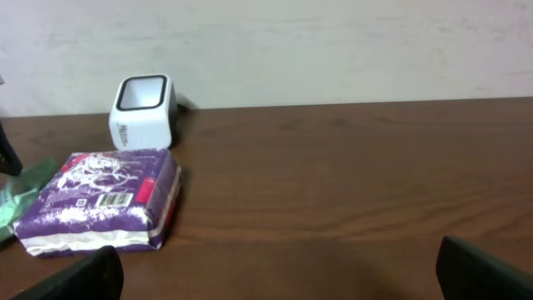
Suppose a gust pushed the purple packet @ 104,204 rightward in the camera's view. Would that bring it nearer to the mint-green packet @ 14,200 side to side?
no
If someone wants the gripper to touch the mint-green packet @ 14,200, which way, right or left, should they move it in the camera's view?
left
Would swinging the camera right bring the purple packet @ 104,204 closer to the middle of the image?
no
